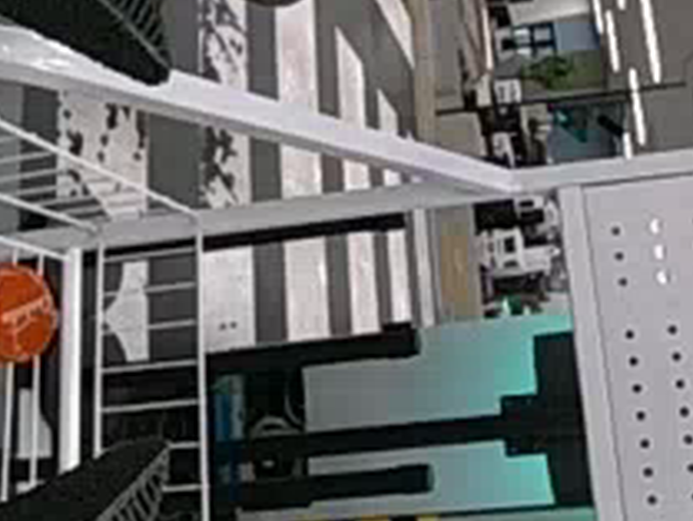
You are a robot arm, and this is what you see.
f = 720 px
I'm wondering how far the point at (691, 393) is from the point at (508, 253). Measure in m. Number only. 8.85
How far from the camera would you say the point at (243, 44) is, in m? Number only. 3.20
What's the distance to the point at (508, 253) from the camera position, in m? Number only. 9.04
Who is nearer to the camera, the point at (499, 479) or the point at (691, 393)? point at (691, 393)
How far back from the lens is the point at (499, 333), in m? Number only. 2.11
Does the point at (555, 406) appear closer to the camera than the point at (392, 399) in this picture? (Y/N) Y
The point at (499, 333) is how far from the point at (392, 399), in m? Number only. 0.38
